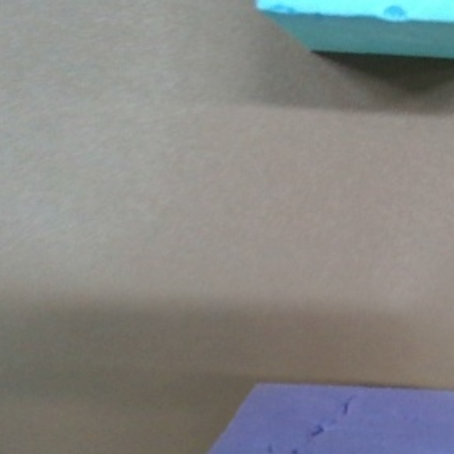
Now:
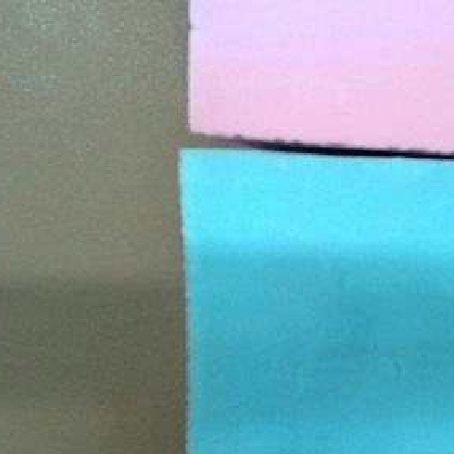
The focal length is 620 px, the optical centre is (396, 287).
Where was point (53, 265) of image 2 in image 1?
out of view
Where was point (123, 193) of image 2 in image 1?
out of view
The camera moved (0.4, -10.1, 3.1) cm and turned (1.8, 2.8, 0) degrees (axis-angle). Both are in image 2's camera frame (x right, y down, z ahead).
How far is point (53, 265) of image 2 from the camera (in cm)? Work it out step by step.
Match in image 1: out of view, so can't triangulate
Depth by eye ≈ 16.0 cm
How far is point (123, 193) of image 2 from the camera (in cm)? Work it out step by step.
Match in image 1: out of view, so can't triangulate
Depth by eye ≈ 15.7 cm
